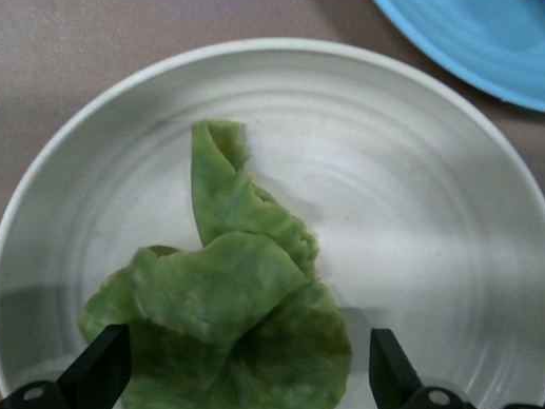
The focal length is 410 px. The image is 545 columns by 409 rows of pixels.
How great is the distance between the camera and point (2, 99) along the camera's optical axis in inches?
5.74

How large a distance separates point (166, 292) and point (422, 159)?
101mm

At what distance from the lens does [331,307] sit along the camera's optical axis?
0.498 ft

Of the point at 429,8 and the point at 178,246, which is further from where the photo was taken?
the point at 178,246

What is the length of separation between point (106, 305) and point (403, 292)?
0.11 meters

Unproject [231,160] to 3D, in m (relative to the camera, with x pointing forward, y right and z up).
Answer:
(0.142, -0.014, 0.015)

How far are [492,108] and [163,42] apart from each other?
12.1 cm

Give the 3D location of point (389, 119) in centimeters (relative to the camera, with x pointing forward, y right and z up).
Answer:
(13.5, 3.9, 2.8)

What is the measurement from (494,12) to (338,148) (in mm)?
69

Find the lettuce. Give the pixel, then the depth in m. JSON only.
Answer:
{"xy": [232, 327], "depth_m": 0.144}

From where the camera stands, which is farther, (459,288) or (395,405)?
(459,288)

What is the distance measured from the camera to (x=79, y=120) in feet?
0.40

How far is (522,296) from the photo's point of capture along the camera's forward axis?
14.4 cm

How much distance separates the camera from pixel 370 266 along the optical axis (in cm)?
15.7

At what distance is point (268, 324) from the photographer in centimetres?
15.0

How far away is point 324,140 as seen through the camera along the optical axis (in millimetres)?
144

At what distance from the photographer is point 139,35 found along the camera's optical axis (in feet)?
0.46

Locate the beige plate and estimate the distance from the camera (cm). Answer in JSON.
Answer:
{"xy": [463, 210], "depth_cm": 14.5}
